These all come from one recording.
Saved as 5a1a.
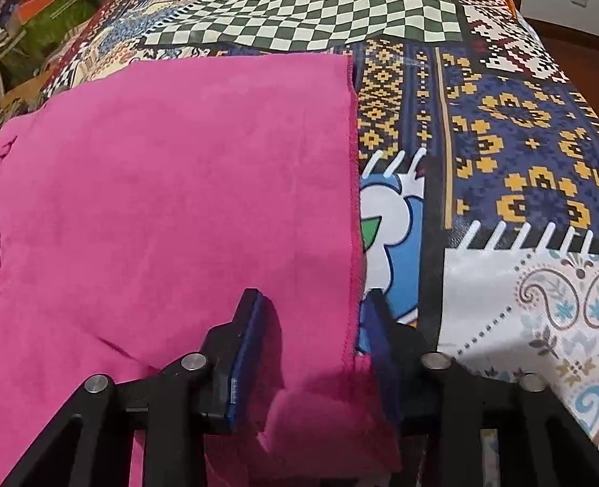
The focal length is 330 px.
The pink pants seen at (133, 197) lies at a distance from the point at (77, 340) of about 73 mm.
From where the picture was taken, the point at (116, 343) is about 116 mm away.
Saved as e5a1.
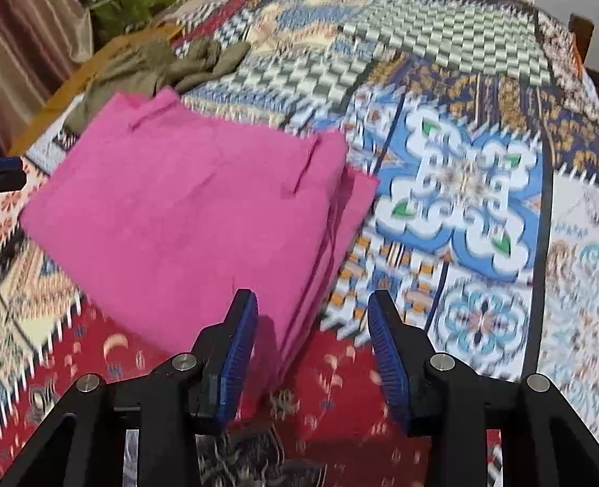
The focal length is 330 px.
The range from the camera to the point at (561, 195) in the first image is 100 mm.
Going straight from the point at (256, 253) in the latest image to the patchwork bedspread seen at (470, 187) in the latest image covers 163 mm.
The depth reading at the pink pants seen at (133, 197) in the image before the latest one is 143 mm.
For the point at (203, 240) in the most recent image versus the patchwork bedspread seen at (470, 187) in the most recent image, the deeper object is the patchwork bedspread seen at (470, 187) in the most recent image.
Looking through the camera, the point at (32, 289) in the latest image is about 174 mm away.
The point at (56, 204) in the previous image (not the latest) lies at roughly 144 mm from the camera.
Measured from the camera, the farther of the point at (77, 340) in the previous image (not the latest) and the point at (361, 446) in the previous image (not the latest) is the point at (77, 340) in the previous image (not the latest).
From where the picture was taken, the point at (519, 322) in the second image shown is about 162 mm away.
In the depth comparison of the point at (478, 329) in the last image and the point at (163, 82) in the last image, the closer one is the point at (478, 329) in the last image.
